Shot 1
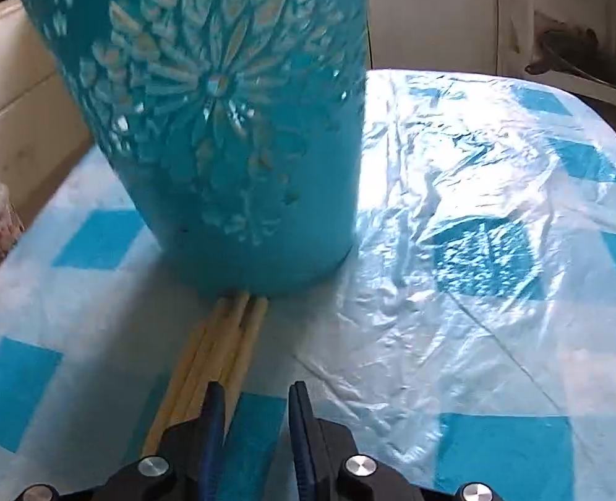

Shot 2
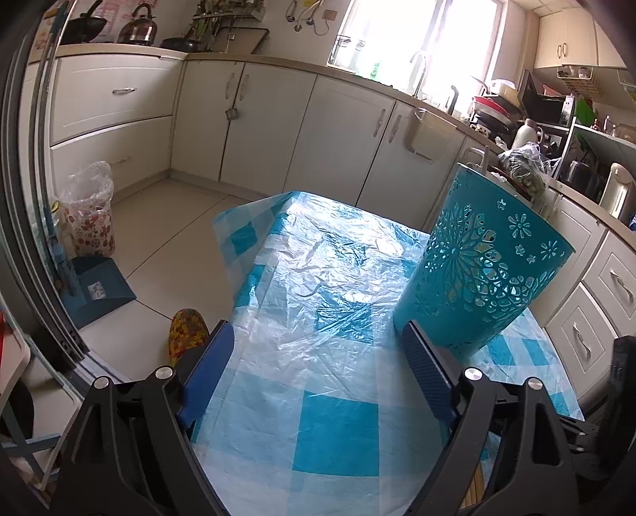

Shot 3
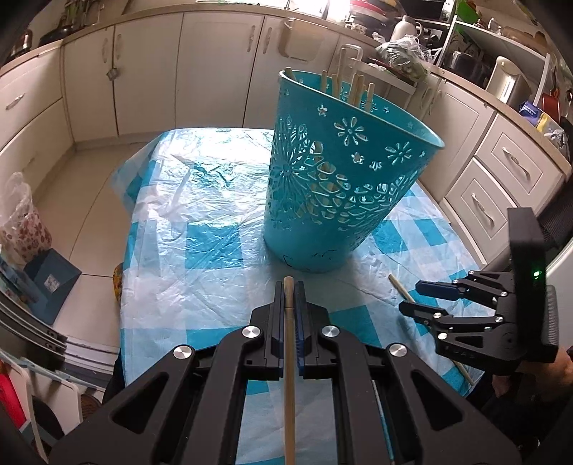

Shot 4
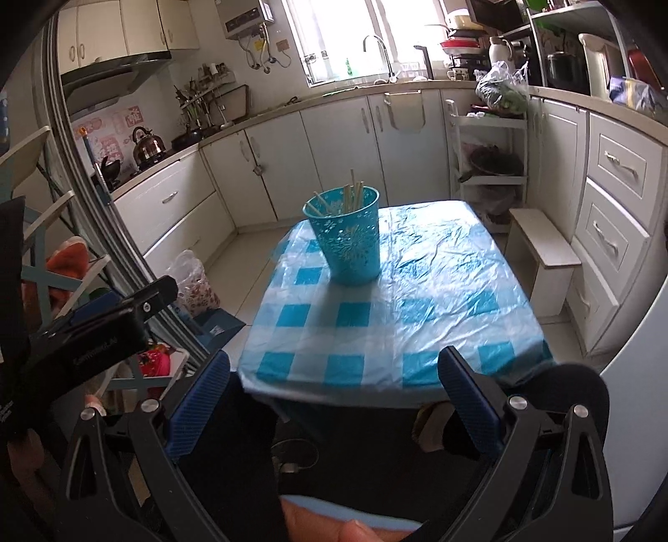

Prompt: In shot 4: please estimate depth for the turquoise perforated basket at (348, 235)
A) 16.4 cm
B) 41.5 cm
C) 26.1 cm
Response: B

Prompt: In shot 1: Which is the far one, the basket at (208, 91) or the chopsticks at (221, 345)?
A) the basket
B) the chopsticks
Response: B

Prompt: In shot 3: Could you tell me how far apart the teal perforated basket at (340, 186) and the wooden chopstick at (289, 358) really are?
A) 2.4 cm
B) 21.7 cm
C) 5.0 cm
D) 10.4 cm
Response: D

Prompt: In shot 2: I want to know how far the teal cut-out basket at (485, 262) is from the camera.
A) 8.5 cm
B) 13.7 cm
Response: B

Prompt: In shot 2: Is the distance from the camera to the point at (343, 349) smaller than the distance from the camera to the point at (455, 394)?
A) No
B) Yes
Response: A

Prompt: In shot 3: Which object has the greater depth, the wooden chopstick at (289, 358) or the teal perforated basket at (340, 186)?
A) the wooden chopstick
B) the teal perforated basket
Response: B

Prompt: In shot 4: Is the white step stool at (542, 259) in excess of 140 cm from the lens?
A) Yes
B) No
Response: B

